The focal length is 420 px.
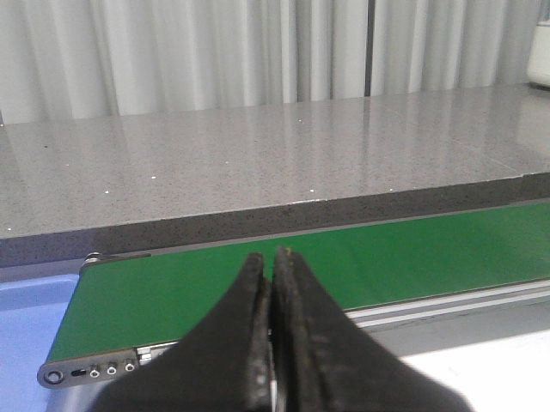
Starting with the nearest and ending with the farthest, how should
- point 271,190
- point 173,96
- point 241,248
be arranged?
1. point 241,248
2. point 271,190
3. point 173,96

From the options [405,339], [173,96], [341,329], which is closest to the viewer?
[341,329]

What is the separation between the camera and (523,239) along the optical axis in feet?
1.64

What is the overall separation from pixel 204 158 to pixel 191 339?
0.70m

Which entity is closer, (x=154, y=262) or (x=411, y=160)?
(x=154, y=262)

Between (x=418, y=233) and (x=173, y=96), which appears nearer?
(x=418, y=233)

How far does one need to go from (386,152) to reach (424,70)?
627 mm

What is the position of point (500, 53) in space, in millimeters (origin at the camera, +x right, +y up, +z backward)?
(673, 399, -1272)

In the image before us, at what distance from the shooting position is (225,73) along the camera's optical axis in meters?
1.15

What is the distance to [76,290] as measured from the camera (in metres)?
0.45

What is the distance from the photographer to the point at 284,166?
2.299 feet

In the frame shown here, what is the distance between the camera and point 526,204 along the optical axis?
58.0 centimetres

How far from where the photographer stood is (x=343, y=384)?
0.201ft

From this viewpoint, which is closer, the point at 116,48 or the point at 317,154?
the point at 317,154

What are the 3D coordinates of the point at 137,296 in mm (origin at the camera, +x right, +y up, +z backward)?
(-142, -113, -436)

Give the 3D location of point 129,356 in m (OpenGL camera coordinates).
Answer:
(-0.127, -0.147, -0.367)

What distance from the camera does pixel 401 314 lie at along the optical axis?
1.358ft

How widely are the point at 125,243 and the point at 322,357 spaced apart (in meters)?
0.52

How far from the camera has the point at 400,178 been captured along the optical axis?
632mm

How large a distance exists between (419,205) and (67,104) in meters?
0.90

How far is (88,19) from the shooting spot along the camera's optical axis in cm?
102.7

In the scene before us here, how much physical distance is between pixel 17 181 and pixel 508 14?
4.302ft

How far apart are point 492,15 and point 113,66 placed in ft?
3.48
